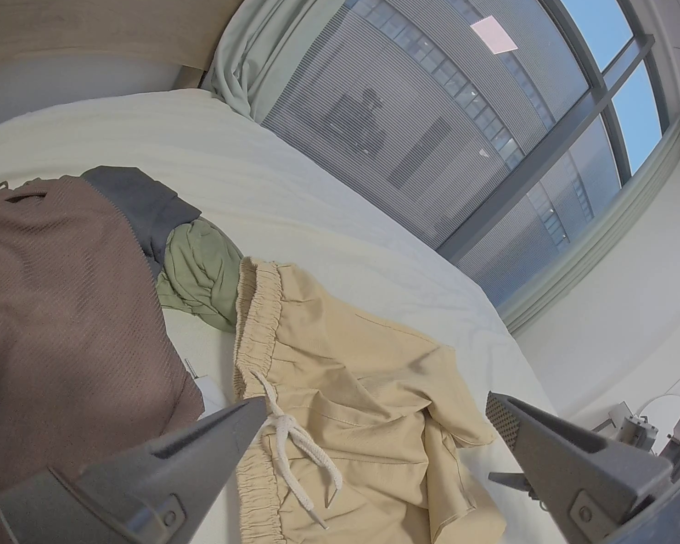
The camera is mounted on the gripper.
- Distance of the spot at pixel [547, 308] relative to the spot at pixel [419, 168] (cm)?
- 157.3 centimetres
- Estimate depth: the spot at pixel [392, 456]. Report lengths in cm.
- The camera is 18.8 centimetres from the spot at pixel [392, 456].
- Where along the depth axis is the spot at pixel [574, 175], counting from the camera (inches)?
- Close to 41.8 inches.
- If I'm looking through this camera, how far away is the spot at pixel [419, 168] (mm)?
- Estimated at 1195 millimetres.
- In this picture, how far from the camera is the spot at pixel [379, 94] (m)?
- 0.964 metres.
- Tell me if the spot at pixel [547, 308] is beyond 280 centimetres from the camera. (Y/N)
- N
